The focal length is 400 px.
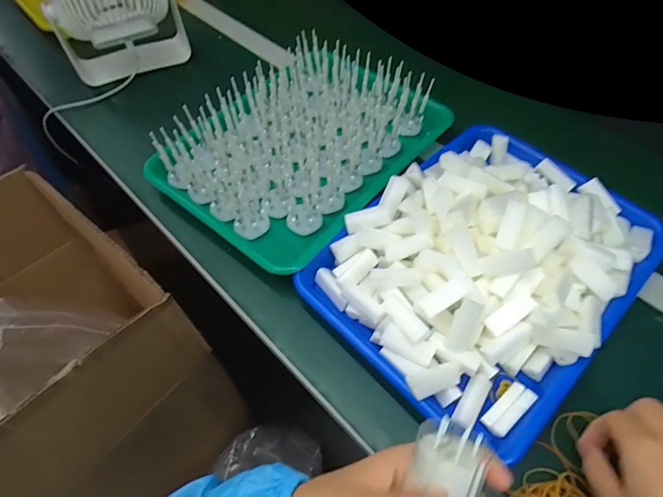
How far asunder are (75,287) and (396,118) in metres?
0.662

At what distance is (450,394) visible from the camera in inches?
13.41

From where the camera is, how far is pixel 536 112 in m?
0.798

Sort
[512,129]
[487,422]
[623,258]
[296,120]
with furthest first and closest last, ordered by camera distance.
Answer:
1. [512,129]
2. [296,120]
3. [623,258]
4. [487,422]

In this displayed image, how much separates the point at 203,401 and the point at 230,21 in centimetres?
71.5

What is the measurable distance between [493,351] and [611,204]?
0.725 feet

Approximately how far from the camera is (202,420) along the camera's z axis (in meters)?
0.710

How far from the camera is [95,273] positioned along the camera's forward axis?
0.778 meters

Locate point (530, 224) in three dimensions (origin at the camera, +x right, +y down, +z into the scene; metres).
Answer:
(0.180, -0.022, 0.363)

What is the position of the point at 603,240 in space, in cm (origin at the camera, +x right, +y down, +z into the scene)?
(28.0, -0.8, 41.2)

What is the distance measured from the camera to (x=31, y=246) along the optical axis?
0.697 m

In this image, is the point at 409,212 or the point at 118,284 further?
the point at 118,284

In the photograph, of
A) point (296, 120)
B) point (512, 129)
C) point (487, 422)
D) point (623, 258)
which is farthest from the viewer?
point (512, 129)

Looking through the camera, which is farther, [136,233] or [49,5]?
[136,233]

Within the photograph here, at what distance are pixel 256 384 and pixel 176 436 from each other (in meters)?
0.251

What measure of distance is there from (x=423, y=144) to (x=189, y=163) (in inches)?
11.21

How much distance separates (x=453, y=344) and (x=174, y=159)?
359mm

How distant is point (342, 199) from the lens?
46.6cm

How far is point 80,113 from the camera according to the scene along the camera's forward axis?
22.71 inches

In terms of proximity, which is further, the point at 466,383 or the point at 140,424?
the point at 140,424

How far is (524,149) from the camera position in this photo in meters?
0.464

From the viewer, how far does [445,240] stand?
14.94 inches

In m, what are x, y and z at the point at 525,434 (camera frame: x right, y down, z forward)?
(0.151, 0.145, 0.312)
